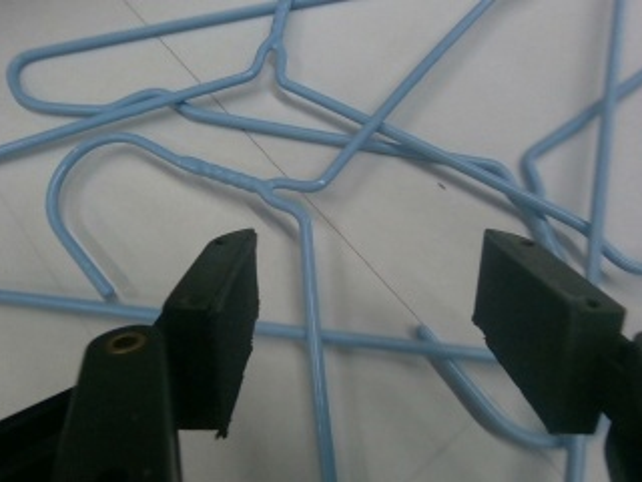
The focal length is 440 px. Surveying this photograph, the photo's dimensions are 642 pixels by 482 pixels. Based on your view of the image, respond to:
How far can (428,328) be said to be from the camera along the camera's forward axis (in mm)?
152

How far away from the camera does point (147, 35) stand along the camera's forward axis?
0.647 feet

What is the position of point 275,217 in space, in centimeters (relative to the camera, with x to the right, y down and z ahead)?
(-1.7, -0.9, 16.8)

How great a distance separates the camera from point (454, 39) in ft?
0.623

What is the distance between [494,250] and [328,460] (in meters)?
0.090

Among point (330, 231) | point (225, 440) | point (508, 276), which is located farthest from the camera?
point (330, 231)

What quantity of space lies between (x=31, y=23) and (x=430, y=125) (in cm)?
18.9

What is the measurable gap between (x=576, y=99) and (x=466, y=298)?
9.9cm

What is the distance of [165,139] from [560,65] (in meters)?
0.171

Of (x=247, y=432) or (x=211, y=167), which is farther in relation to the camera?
(x=211, y=167)

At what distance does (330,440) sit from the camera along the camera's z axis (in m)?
0.141

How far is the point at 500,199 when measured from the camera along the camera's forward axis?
16.6 centimetres

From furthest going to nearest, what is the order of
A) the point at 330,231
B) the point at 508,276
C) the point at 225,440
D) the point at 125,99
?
the point at 125,99 → the point at 330,231 → the point at 225,440 → the point at 508,276

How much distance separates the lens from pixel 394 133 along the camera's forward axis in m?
0.174

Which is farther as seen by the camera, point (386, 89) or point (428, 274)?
point (386, 89)

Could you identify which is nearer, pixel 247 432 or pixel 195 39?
pixel 247 432

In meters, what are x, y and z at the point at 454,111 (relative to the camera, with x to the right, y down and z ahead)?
(0.055, -0.054, 0.179)

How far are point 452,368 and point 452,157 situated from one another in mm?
79

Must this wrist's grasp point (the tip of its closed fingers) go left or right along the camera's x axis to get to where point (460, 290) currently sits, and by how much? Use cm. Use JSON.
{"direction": "right", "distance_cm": 3.9}

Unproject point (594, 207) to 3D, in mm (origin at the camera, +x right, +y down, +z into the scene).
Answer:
(103, -12, 161)

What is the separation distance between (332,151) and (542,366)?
121 millimetres

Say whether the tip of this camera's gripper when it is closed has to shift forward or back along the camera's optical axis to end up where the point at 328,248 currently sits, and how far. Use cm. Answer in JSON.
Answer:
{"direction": "forward", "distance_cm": 5.1}

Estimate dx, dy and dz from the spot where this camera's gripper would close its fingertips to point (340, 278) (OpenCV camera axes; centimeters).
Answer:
(-0.4, 0.7, 4.7)

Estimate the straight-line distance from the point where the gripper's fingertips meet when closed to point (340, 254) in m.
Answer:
0.050

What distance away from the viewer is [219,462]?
141mm

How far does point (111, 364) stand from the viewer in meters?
0.061

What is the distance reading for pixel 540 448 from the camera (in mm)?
138
